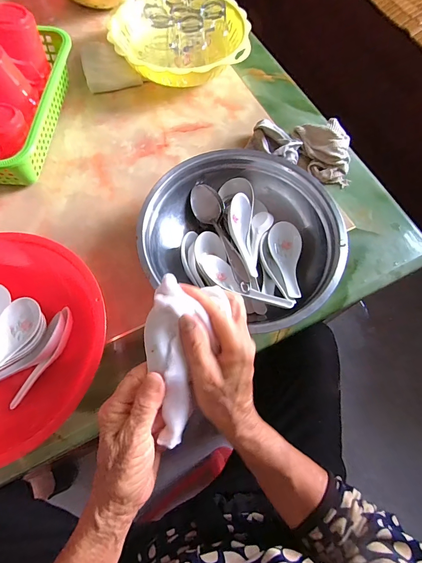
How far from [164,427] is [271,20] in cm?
149.0

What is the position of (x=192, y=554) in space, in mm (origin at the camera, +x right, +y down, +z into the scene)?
(-18, 268, 309)

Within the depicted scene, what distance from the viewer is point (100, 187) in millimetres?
505

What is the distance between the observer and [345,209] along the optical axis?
50.3cm

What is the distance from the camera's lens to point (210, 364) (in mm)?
263

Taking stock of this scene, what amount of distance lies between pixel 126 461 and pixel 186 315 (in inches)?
4.79

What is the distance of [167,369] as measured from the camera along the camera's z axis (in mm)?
264

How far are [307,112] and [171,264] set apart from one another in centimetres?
39.4

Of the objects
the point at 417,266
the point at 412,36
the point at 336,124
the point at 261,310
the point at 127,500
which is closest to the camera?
the point at 127,500

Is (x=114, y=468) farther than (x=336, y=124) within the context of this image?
No

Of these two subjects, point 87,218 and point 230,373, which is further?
point 87,218

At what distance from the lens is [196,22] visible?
516 mm

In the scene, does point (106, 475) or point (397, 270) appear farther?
point (397, 270)

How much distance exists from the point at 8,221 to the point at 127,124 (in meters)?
0.26

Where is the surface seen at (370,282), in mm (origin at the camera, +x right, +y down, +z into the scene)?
(229, 2, 452)

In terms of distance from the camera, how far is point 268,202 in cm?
47.9

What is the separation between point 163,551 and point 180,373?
0.25 m

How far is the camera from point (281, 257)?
44.6cm

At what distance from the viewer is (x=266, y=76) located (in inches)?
23.85

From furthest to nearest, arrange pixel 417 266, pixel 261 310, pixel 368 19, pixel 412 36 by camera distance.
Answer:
pixel 368 19 > pixel 412 36 > pixel 417 266 > pixel 261 310

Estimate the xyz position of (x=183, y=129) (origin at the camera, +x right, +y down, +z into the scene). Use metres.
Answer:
(-0.048, -0.267, 0.554)

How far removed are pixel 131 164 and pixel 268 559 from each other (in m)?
0.54

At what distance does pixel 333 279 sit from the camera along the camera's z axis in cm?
37.9
